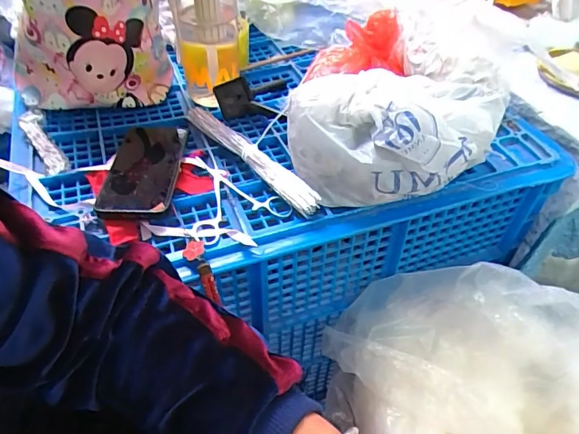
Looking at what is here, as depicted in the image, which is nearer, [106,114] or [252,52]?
[106,114]

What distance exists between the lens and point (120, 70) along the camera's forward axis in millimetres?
588

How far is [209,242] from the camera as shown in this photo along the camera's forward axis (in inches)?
18.37

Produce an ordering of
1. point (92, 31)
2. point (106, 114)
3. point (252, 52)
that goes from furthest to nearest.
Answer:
1. point (252, 52)
2. point (106, 114)
3. point (92, 31)

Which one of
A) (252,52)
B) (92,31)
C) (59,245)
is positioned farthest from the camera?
(252,52)

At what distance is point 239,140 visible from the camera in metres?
0.563

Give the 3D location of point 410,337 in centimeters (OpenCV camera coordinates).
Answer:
(14.0, 13.9, 52.9)

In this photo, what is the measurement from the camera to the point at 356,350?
518mm

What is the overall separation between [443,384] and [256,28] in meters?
0.619

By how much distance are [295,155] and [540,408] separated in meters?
0.434

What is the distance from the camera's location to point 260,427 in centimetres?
27.0

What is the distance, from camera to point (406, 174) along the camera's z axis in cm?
46.8

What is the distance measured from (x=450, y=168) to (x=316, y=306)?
0.236m

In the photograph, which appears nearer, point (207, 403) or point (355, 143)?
point (207, 403)

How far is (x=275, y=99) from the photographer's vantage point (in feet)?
2.251

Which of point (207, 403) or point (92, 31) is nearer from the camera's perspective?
point (207, 403)

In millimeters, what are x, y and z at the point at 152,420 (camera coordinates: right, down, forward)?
(-93, 138, 305)

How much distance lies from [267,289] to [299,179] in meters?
0.132

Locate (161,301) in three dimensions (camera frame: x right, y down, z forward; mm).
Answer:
(-94, 62, 331)

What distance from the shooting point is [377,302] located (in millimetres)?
564

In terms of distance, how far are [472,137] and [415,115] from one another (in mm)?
85

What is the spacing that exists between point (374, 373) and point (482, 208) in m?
0.244

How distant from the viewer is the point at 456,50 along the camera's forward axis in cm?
60.3
